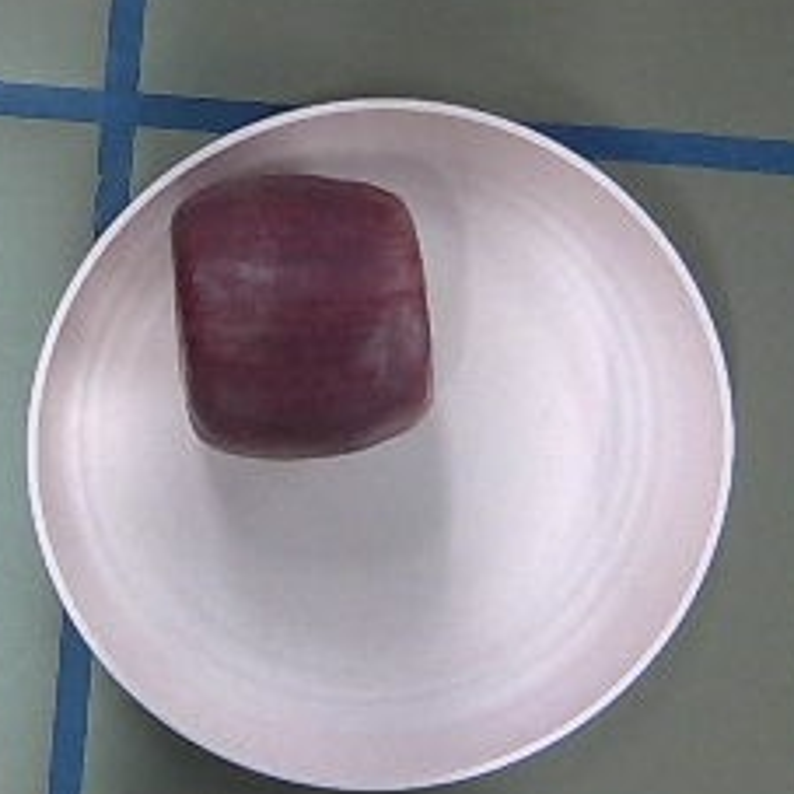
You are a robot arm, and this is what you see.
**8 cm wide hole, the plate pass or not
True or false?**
false

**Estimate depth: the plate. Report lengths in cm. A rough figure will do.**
48 cm

